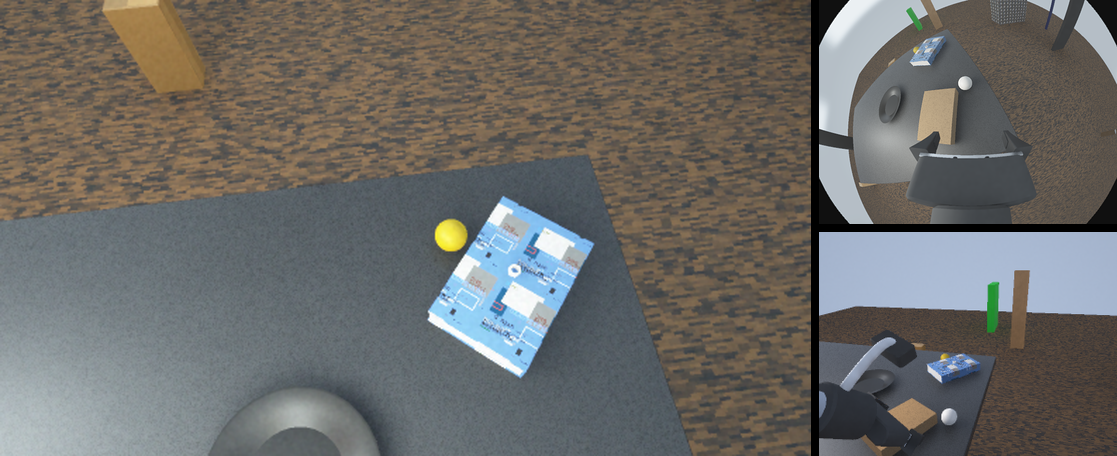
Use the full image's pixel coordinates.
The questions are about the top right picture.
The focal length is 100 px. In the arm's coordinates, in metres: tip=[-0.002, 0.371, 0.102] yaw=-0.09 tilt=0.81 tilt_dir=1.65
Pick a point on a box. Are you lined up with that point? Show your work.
Box: pixel (939, 114)
Going straight down, the gripper lands at: (979, 137)
Gap right in the image ≈ -0.106 m
Gap up in the image ≈ 0.061 m
Image right, in the arm's axes = (cos(yaw), sin(yaw)) = (cos(-0.09), sin(-0.09)) = (0.996, -0.090)
Image up, in the arm's axes = (-sin(yaw), cos(yaw)) = (0.090, 0.996)
Move = gap right × image right + gap up × image up = -0.106 × (0.996, -0.090) + 0.061 × (0.090, 0.996) = (-0.100, 0.070) m
New position = tip + move = (-0.002, 0.371) + (-0.100, 0.070) = (-0.102, 0.441) m
Length of the move = √((-0.100)² + 0.070²) = 0.122 m
Lined up (within 0.02 m)? 0.122 ≥ 0.02, so no
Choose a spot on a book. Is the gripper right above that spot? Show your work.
Book: pixel (928, 52)
Going straight down, the gripper lands at: (979, 137)
Gap right in the image ≈ -0.203 m
Gap up in the image ≈ 0.353 m
Image right, in the arm's axes = (cos(yaw), sin(yaw)) = (cos(-0.09), sin(-0.09)) = (0.996, -0.090)
Image up, in the arm's axes = (-sin(yaw), cos(yaw)) = (0.090, 0.996)
Move = gap right × image right + gap up × image up = -0.203 × (0.996, -0.090) + 0.353 × (0.090, 0.996) = (-0.170, 0.370) m
New position = tip + move = (-0.002, 0.371) + (-0.170, 0.370) = (-0.172, 0.741) m
Length of the move = √((-0.170)² + 0.370²) = 0.407 m
Lined up (within 0.02 m)? 0.407 ≥ 0.02, so no
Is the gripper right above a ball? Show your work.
Ball: pixel (965, 83)
Going straight down, the gripper lands at: (979, 137)
Gap right in the image ≈ -0.030 m
Gap up in the image ≈ 0.149 m
Image right, in the arm's axes = (cos(yaw), sin(yaw)) = (cos(-0.09), sin(-0.09)) = (0.996, -0.090)
Image up, in the arm's axes = (-sin(yaw), cos(yaw)) = (0.090, 0.996)
Move = gap right × image right + gap up × image up = -0.030 × (0.996, -0.090) + 0.149 × (0.090, 0.996) = (-0.016, 0.151) m
New position = tip + move = (-0.002, 0.371) + (-0.016, 0.151) = (-0.018, 0.522) m
Length of the move = √((-0.016)² + 0.151²) = 0.152 m
Lined up (within 0.02 m)? 0.152 ≥ 0.02, so no
